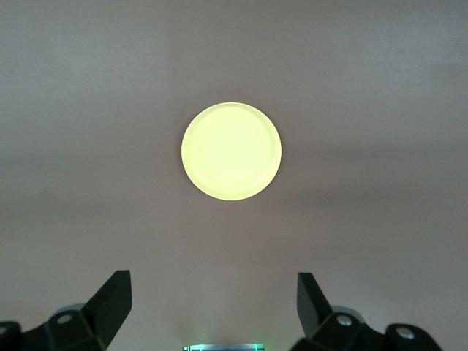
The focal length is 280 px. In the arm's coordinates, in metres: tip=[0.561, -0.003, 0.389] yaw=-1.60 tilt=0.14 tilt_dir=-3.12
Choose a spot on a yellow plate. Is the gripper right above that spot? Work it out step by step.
Yellow plate: at (231, 142)
Going straight down, the gripper lands at: (226, 155)
Gap right in the image ≈ 0.010 m
Gap up in the image ≈ 0.023 m
Image right, in the arm's axes = (cos(yaw), sin(yaw)) = (cos(-1.60), sin(-1.60)) = (-0.029, -1.000)
Image up, in the arm's axes = (-sin(yaw), cos(yaw)) = (1.000, -0.029)
Move = gap right × image right + gap up × image up = 0.010 × (-0.029, -1.000) + 0.023 × (1.000, -0.029) = (0.023, -0.011) m
Goal = tip + move = (0.561, -0.003) + (0.023, -0.011) = (0.584, -0.014) m
Length of the move = √(0.023² + (-0.011)²) = 0.025 m
Lined up (within 0.02 m)? 0.025 ≥ 0.02, so no
